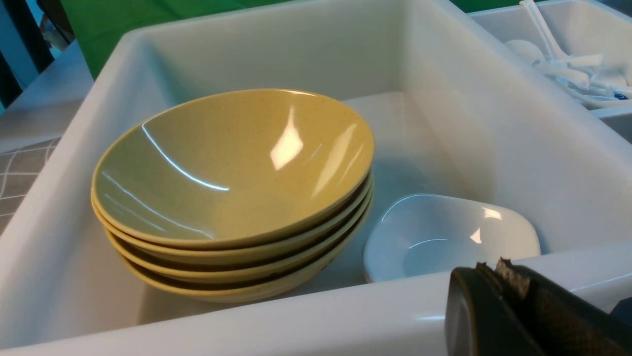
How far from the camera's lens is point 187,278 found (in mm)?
298

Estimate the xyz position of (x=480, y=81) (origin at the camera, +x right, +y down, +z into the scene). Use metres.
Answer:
(0.155, -0.091, 0.435)

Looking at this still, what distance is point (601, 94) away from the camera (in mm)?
500

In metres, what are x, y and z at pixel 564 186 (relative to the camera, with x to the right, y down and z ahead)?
(0.176, 0.006, 0.326)

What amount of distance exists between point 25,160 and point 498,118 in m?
0.628

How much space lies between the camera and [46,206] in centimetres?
31.8

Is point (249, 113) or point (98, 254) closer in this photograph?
point (98, 254)

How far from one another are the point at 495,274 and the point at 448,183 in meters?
0.403

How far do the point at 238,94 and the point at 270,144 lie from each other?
0.060 metres

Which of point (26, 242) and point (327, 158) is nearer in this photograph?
point (26, 242)

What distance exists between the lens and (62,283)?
30.3 cm

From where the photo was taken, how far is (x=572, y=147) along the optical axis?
1.033 feet

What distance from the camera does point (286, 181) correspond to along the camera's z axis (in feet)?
1.503

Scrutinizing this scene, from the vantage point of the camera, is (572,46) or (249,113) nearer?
(249,113)

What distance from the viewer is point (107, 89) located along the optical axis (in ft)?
1.554

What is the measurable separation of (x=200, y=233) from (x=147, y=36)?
0.334m

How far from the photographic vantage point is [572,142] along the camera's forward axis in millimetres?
315

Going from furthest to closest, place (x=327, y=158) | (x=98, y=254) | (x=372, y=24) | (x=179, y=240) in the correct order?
(x=372, y=24)
(x=327, y=158)
(x=98, y=254)
(x=179, y=240)

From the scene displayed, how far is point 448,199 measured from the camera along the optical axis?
1.328 feet

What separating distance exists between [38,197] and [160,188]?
10.3 cm

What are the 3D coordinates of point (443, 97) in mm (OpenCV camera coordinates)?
(146, -93, 530)

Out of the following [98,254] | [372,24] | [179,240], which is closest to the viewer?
[179,240]

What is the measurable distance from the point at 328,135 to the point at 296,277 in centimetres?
17.5
